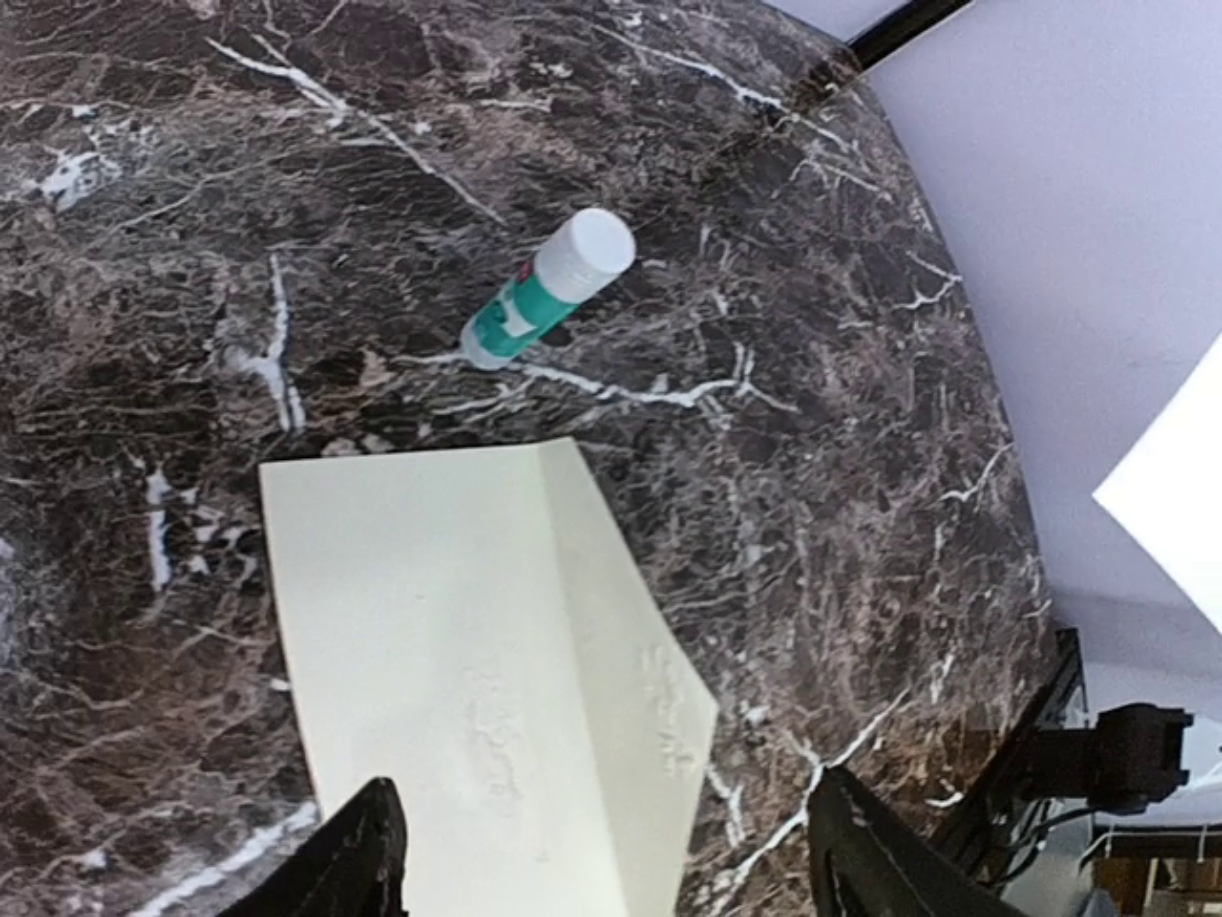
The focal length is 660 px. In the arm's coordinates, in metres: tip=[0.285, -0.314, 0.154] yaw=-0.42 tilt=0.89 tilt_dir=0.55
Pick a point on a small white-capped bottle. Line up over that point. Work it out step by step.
Small white-capped bottle: pixel (587, 253)
Where the gripper would land: (377, 716)
Offset right in the picture ≈ 0.031 m
Offset up in the picture ≈ 0.139 m
Picture right, in the arm's axes = (cos(yaw), sin(yaw)) = (cos(-0.42), sin(-0.42)) = (0.913, -0.408)
Picture up, in the arm's axes = (-sin(yaw), cos(yaw)) = (0.408, 0.913)
Move = offset right × picture right + offset up × picture up = 0.031 × (0.913, -0.408) + 0.139 × (0.408, 0.913) = (0.085, 0.114) m
Goal = tip + move = (0.285, -0.314) + (0.085, 0.114) = (0.370, -0.200) m
Length of the move = √(0.085² + 0.114²) = 0.142 m
Lined up before the move (within 0.02 m)? 0.142 ≥ 0.02, so no
